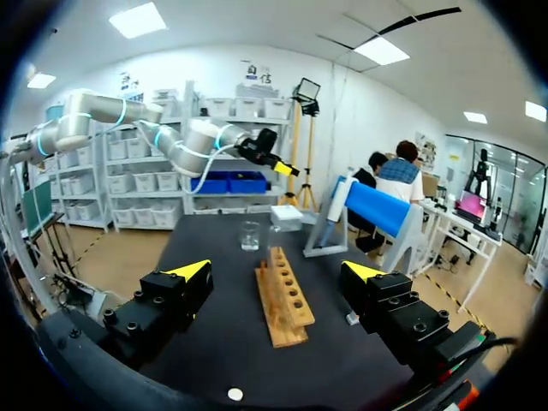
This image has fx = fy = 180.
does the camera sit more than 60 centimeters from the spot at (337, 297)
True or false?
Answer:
false
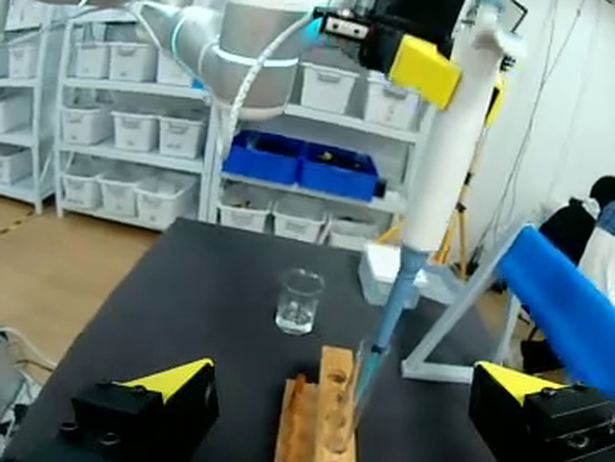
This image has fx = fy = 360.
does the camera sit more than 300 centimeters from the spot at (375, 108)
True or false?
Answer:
false
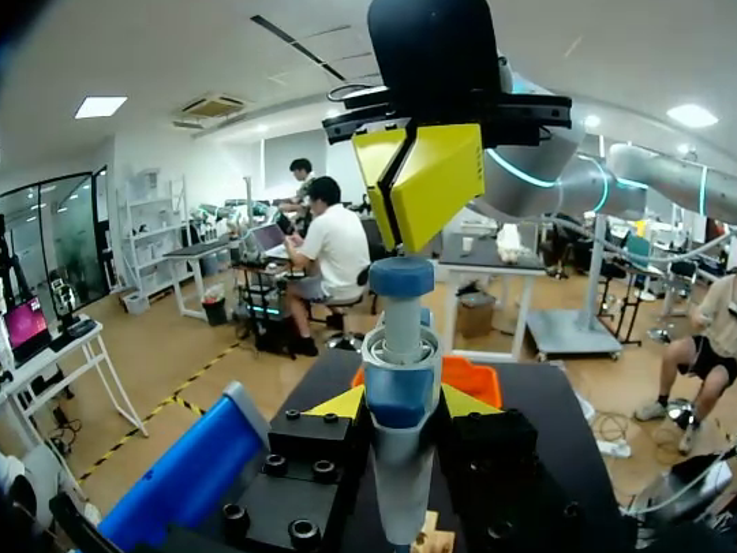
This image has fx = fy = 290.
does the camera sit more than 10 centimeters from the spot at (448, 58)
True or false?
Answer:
true
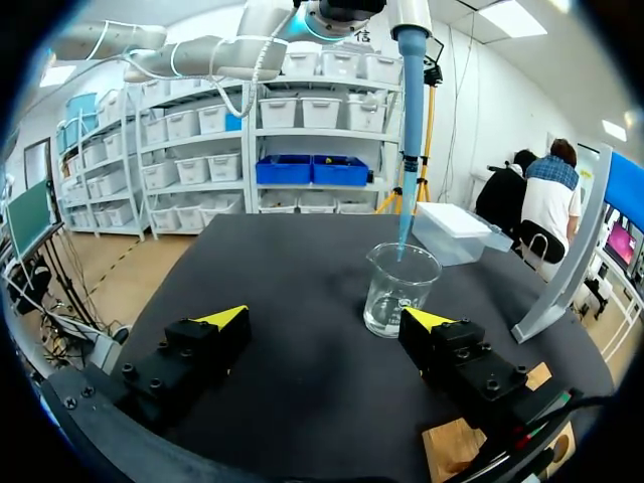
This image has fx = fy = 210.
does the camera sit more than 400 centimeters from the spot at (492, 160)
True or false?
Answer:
false
